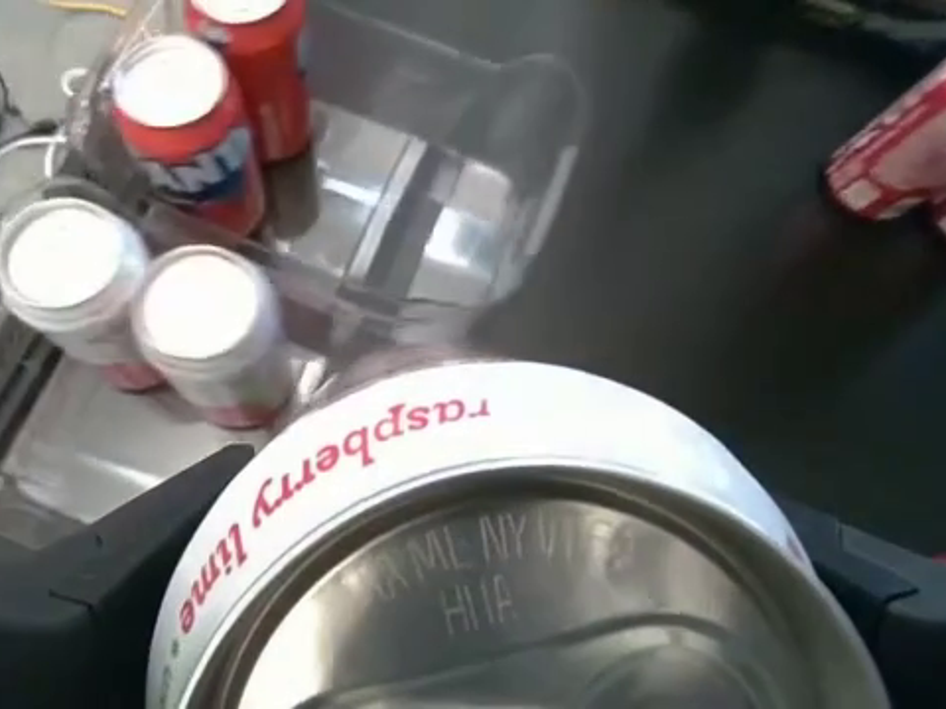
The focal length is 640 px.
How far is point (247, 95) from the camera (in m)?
0.373
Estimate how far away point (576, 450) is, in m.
0.061
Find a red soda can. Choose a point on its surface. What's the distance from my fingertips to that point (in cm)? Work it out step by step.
Where the fingertips would meet: pixel (460, 473), depth ≈ 11.0 cm
Red soda can: pixel (180, 115), depth ≈ 31.2 cm
Forward = object depth - fingertip depth = 31.2 - 11.0 = 20.2 cm
Right of the fingertips ≈ -11.9 cm
Down from the fingertips ≈ -14.0 cm
Distance = √(forward² + right² + down²) = √(20.2² + (-11.9)² + (-14.0)²) = 27.3 cm
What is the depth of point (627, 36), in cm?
49.6
